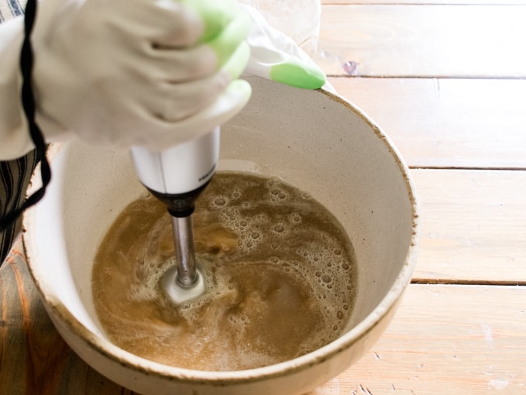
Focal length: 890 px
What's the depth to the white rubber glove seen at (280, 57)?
30.2 inches

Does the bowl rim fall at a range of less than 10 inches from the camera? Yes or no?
no

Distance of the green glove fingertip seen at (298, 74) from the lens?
30.6 inches

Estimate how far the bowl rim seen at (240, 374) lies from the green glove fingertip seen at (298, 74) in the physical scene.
11.5 inches

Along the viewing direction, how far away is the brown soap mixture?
31.2 inches

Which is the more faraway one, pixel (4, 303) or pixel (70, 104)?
pixel (4, 303)

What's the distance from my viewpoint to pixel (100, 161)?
31.6 inches

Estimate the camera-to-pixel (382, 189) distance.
29.7 inches

